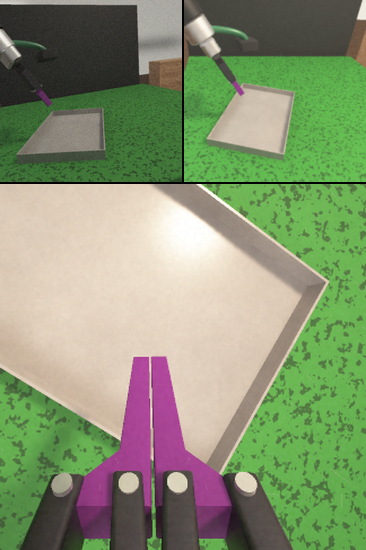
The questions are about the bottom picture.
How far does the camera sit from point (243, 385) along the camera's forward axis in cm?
23.4

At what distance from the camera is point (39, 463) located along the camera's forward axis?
7.65 inches

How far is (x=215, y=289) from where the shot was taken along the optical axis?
21.5cm

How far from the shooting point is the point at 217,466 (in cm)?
21.9

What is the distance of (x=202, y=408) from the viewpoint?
0.738 feet

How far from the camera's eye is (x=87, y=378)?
0.193 metres

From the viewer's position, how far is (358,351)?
0.880 feet

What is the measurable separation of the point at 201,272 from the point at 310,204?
0.123 m

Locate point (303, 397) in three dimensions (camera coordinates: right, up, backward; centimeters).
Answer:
(10.0, -2.2, -25.6)

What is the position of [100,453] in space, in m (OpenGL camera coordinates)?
(-0.064, -0.063, -0.208)

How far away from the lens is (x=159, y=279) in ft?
0.653

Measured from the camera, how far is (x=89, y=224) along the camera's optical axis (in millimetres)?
176

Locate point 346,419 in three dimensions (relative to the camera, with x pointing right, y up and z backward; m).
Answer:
(0.139, -0.041, -0.272)
